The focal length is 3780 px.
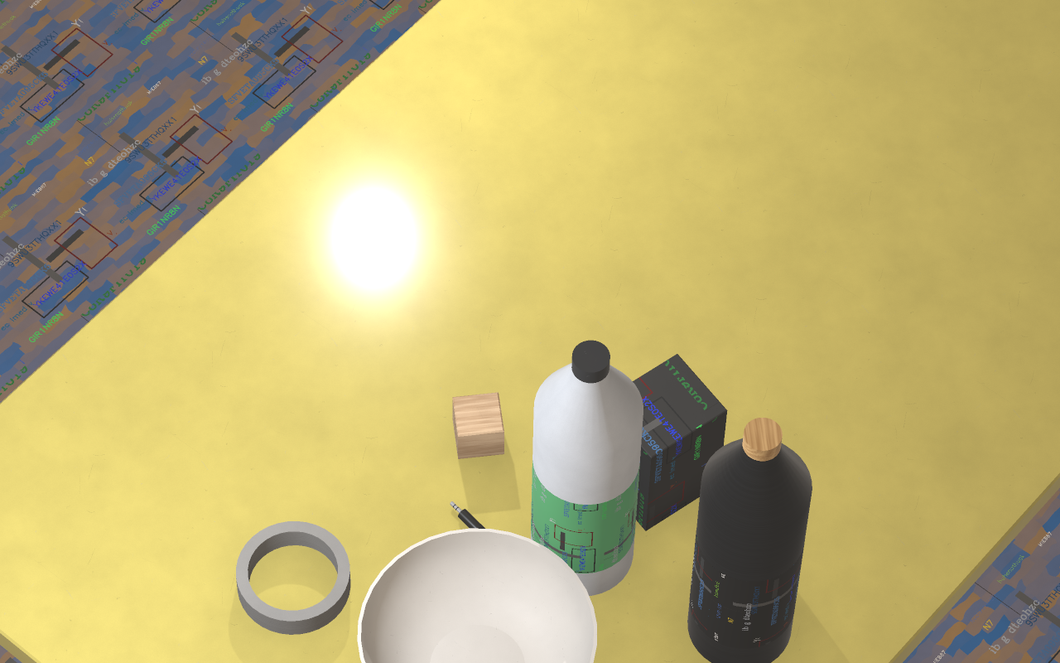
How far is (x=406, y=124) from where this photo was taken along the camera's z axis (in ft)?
11.338

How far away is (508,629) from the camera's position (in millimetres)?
3171

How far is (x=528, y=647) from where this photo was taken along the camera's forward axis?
3.161m

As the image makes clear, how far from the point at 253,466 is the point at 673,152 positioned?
498mm

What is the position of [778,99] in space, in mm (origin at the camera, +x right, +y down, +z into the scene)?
(228, -214, 3476)

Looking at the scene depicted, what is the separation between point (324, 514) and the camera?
127.32 inches

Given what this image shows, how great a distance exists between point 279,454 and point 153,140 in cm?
140.2

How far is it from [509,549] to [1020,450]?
0.464 m

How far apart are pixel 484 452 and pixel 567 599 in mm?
178

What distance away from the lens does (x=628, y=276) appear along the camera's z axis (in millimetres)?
3369

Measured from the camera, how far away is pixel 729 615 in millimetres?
3080

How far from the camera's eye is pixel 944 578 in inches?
126.27

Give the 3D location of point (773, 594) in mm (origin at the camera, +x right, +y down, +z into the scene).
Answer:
(197, 213, 3054)

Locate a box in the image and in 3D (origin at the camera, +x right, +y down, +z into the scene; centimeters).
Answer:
[675, 438], at (12.1, 8.9, 313.4)

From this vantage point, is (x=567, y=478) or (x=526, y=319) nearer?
(x=567, y=478)

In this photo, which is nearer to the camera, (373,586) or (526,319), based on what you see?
(373,586)

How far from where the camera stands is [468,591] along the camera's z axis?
3178 mm

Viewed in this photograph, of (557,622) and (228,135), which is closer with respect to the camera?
(557,622)
